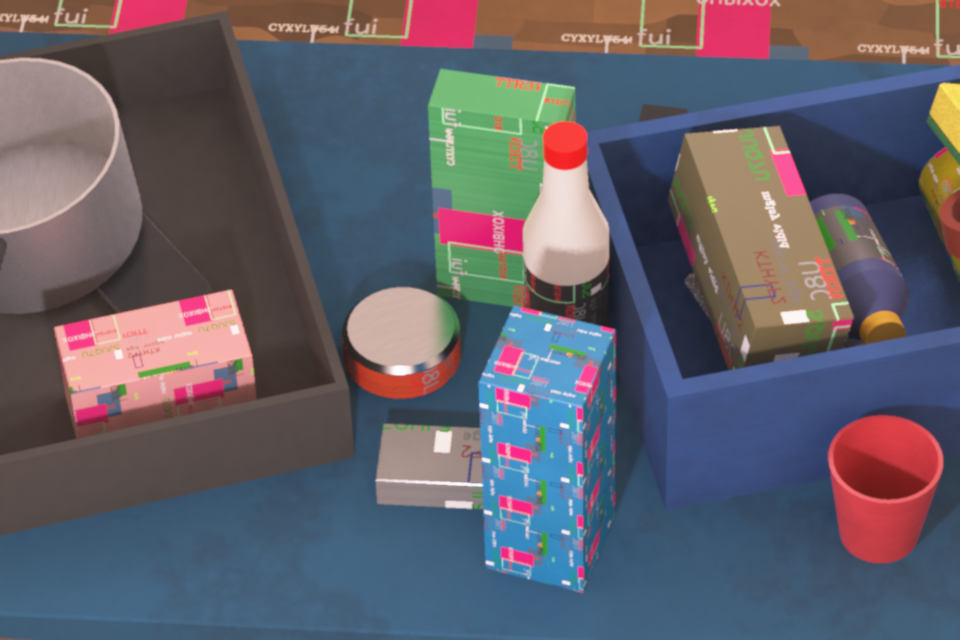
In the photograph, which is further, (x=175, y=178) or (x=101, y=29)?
(x=101, y=29)

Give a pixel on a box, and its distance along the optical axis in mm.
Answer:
(756, 248), 2460 mm

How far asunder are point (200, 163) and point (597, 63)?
12.75 inches

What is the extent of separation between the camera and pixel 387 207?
2674mm

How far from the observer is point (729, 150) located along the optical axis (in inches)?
99.14

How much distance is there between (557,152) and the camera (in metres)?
2.385

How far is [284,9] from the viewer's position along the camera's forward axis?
4.047 metres

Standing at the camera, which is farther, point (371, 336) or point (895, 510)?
point (371, 336)

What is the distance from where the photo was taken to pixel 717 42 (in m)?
3.992

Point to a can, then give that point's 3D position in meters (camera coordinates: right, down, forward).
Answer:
(401,343), at (-0.056, 0.017, 2.534)

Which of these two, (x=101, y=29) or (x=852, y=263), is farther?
(x=101, y=29)

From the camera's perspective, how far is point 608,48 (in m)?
3.990

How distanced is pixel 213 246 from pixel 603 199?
12.63 inches

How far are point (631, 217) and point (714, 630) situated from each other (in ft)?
1.178

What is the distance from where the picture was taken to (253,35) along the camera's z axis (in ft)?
13.186

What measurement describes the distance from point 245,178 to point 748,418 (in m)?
0.489

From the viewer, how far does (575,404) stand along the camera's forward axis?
2279mm

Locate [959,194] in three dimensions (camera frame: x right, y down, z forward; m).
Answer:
(0.343, -0.090, 2.529)

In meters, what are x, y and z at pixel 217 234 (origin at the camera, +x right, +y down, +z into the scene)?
(-0.197, -0.064, 2.656)
